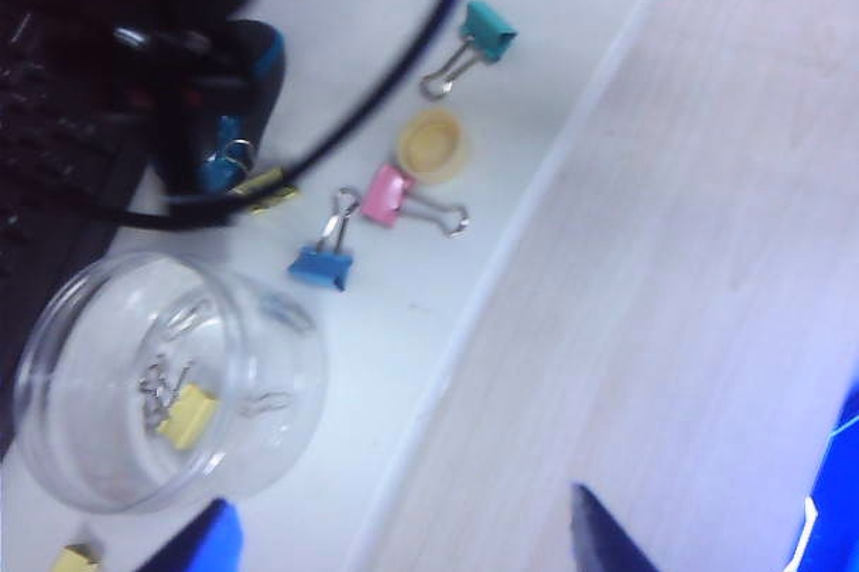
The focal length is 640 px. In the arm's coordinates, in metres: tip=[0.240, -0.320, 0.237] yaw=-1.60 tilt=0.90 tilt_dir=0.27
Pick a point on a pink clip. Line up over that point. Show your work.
Pink clip: pixel (382, 205)
Spot straight below the gripper: (609, 495)
Error right in the image: about -0.085 m
Error up in the image: about 0.121 m
Image right, in the arm's axes = (cos(yaw), sin(yaw)) = (cos(-1.60), sin(-1.60)) = (-0.029, -1.000)
Image up, in the arm's axes = (-sin(yaw), cos(yaw)) = (1.000, -0.029)
Move = error right * image right + error up * image up = -0.085 * (-0.029, -1.000) + 0.121 * (1.000, -0.029) = (0.123, 0.081) m
Goal = tip + move = (0.240, -0.320) + (0.123, 0.081) = (0.363, -0.239) m
Length of the move = sqrt(0.123^2 + 0.081^2) = 0.147 m
Lined up to begin with (within 0.02 m)? 0.147 >= 0.02, so no
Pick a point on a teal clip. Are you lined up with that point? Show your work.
Teal clip: pixel (485, 31)
Spot straight below the gripper: (609, 495)
Error right in the image: about -0.035 m
Error up in the image: about 0.200 m
Image right, in the arm's axes = (cos(yaw), sin(yaw)) = (cos(-1.60), sin(-1.60)) = (-0.029, -1.000)
Image up, in the arm's axes = (-sin(yaw), cos(yaw)) = (1.000, -0.029)
Move = error right * image right + error up * image up = -0.035 * (-0.029, -1.000) + 0.200 * (1.000, -0.029) = (0.201, 0.029) m
Goal = tip + move = (0.240, -0.320) + (0.201, 0.029) = (0.441, -0.291) m
Length of the move = sqrt(0.201^2 + 0.029^2) = 0.203 m
Lined up (within 0.02 m)? 0.203 >= 0.02, so no
